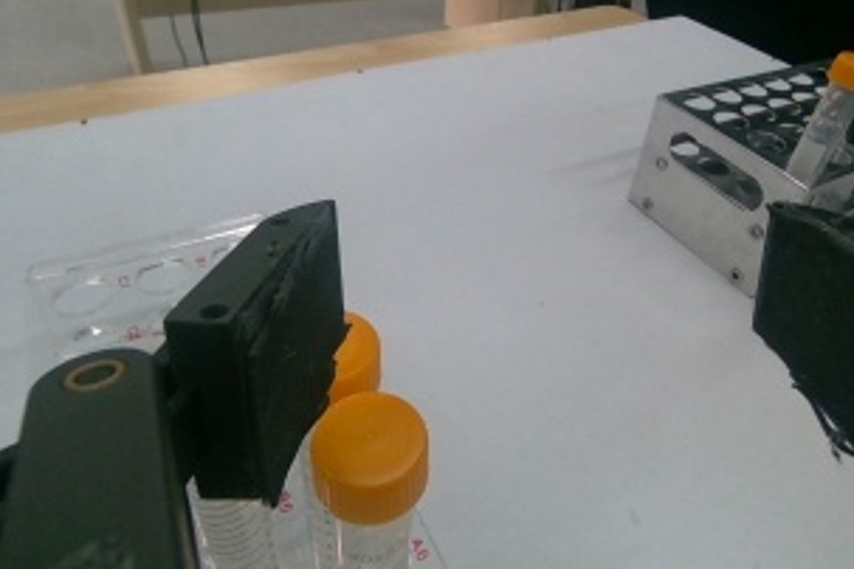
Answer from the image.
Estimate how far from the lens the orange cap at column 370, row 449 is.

10.6 cm

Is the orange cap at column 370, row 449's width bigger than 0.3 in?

Yep

